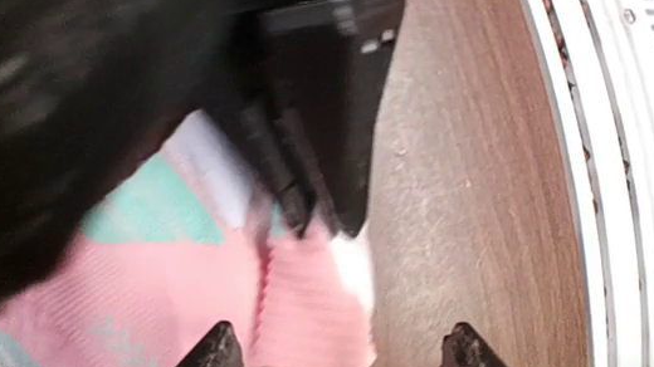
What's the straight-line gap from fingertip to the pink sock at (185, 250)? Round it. ~7 centimeters
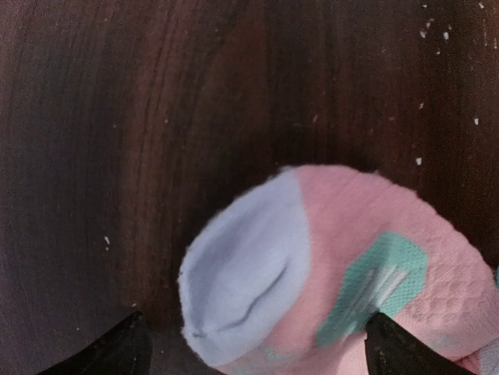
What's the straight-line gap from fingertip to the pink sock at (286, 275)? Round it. ~3 centimeters
